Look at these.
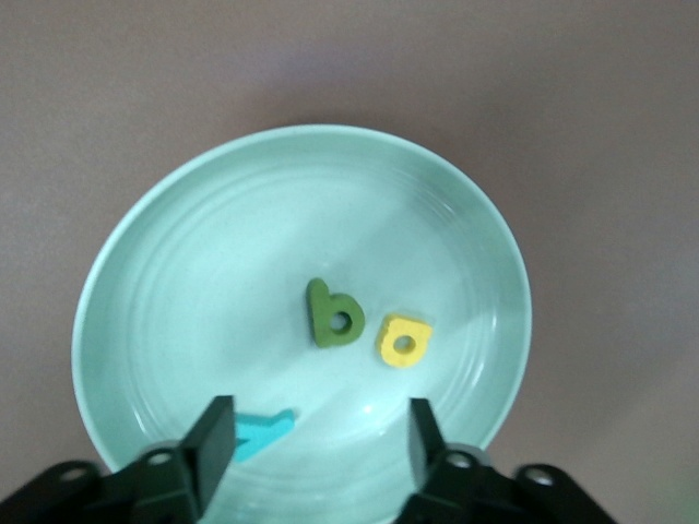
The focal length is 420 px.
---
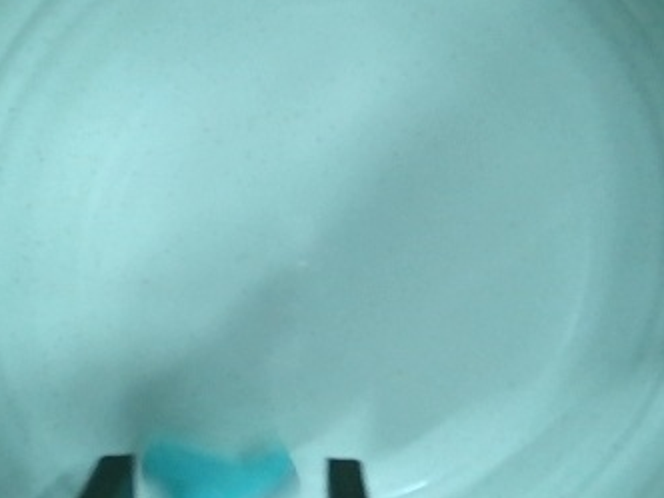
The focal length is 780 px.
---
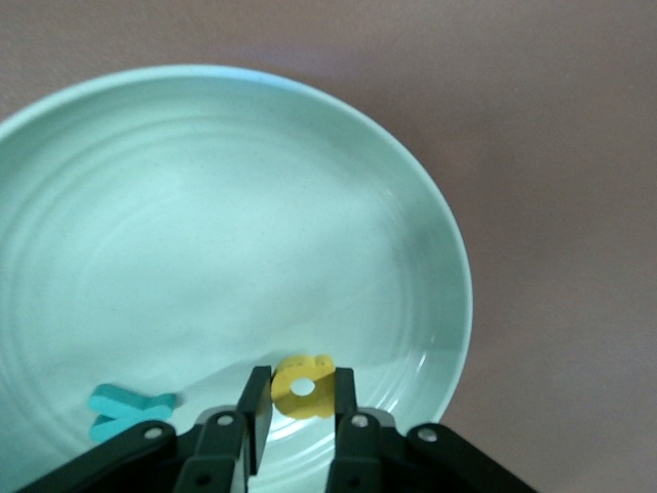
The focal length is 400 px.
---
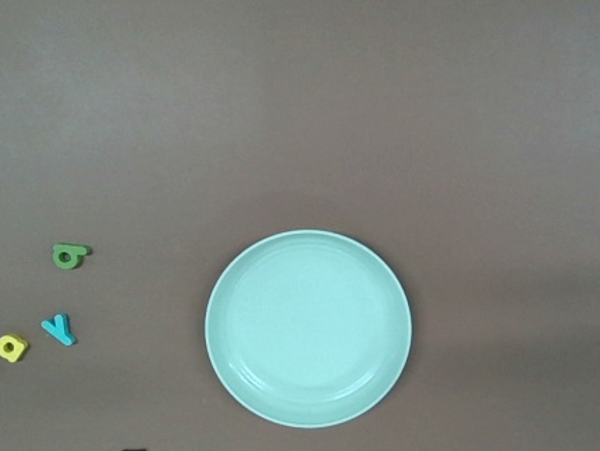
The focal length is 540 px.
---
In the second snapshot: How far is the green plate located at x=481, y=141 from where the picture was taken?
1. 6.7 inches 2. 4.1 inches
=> 1
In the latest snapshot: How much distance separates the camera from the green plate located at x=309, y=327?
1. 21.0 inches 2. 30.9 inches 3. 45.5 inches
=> 1
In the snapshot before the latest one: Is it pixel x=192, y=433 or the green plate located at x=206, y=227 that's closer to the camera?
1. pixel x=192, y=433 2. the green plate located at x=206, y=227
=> 1
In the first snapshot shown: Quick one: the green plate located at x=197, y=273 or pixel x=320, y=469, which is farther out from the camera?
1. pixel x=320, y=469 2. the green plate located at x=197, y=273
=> 1
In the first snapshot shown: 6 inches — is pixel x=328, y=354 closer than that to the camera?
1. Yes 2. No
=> 2
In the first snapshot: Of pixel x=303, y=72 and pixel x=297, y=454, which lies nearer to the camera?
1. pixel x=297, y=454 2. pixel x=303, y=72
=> 2
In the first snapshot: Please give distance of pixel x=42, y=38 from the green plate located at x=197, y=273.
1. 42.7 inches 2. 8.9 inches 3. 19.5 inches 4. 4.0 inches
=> 4
